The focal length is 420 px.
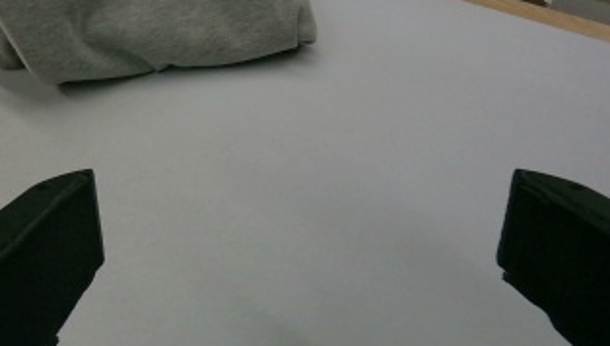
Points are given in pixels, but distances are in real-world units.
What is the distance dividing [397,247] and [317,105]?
99 millimetres

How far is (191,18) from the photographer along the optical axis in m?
0.234

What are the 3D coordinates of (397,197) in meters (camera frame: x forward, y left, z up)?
(0.207, -0.043, -0.011)

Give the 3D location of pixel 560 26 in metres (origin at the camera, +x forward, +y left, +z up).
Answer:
(0.403, -0.231, 0.134)

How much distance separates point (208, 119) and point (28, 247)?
169 millimetres

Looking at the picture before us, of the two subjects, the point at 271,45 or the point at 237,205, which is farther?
the point at 271,45

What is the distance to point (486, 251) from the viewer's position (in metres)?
0.191

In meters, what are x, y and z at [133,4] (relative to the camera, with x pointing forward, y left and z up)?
(0.223, 0.096, 0.094)

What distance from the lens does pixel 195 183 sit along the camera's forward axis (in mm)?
195

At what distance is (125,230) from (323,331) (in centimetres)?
9.0

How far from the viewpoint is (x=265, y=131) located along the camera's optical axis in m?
0.227

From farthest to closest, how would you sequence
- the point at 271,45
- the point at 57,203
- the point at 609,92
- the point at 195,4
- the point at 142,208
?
the point at 609,92, the point at 271,45, the point at 195,4, the point at 142,208, the point at 57,203

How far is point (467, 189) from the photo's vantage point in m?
0.216

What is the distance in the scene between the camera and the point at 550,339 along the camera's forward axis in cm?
16.7

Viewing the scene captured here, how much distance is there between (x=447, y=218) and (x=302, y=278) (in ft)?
0.250

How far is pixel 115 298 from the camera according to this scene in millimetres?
152

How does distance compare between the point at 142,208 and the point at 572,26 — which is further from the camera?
the point at 572,26

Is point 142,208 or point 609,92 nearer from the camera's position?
point 142,208

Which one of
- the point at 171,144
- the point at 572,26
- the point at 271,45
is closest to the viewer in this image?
the point at 171,144

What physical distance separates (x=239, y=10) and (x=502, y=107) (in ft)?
0.555

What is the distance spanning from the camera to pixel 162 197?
0.187m

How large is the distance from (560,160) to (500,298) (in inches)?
4.10

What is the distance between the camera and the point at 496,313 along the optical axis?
6.73 inches
